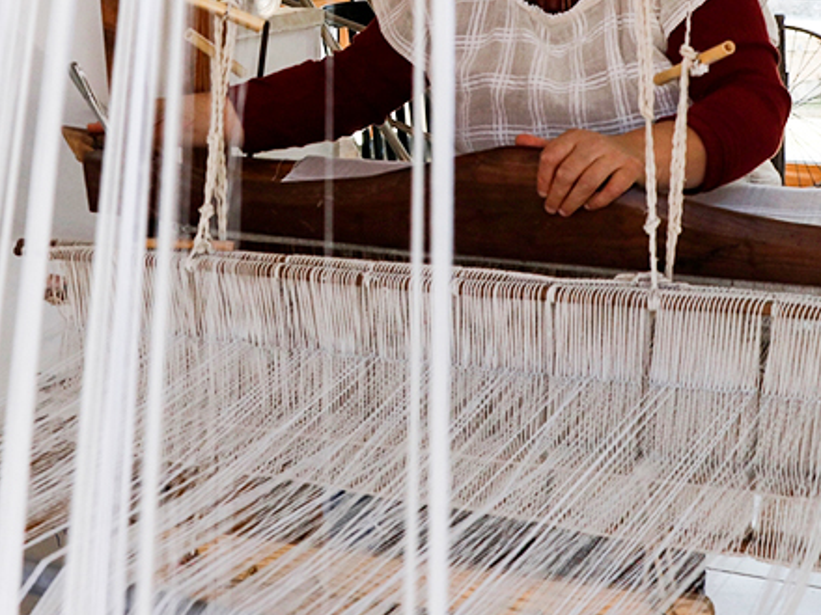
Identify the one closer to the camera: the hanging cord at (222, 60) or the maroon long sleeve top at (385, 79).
hanging cord
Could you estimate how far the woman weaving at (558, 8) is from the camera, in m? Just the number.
2.758
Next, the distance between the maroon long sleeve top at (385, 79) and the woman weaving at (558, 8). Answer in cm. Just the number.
30.8
